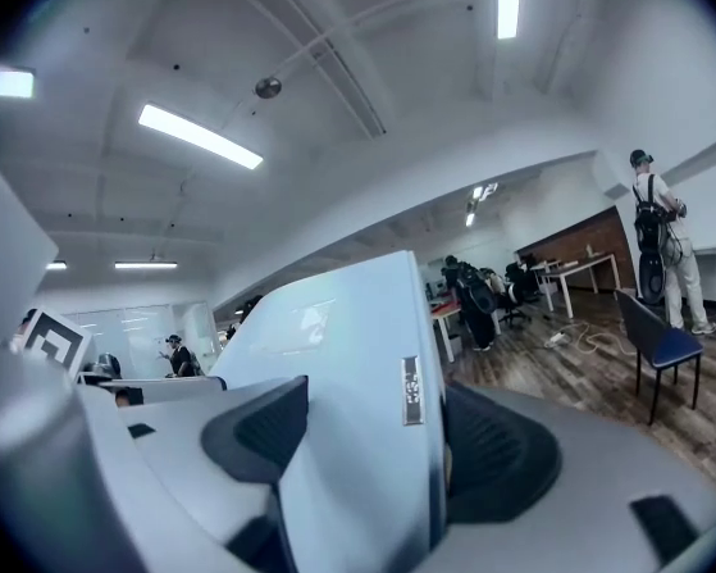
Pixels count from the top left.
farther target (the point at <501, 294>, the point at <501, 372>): the point at <501, 294>
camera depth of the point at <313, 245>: 3.0 meters
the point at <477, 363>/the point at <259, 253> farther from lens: the point at <259, 253>
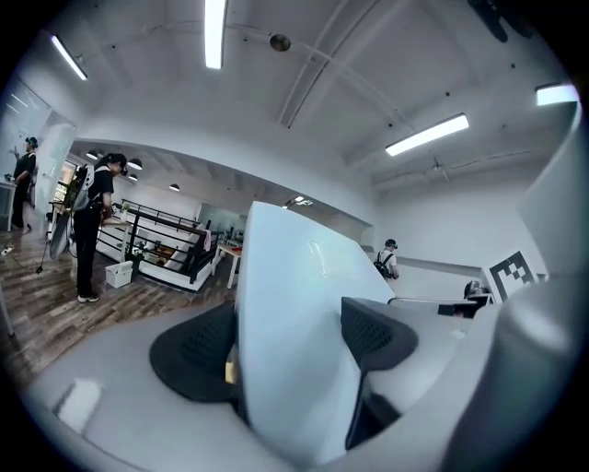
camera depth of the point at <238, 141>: 2.2 meters
